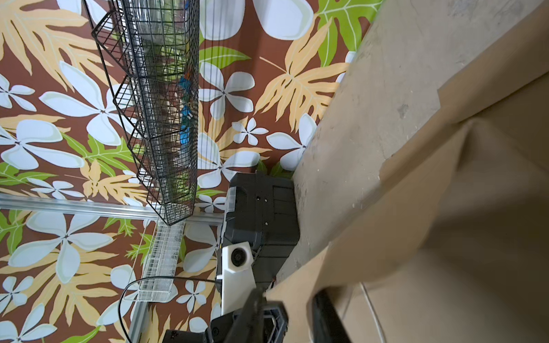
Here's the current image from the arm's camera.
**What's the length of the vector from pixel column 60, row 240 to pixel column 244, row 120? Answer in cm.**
About 75.8 cm

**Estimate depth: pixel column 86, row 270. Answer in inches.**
About 31.0 in

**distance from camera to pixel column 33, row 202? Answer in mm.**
About 838 mm

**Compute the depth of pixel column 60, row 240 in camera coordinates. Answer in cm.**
About 81.4 cm

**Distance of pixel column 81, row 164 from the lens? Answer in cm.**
About 70.5 cm

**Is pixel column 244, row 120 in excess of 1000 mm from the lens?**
No

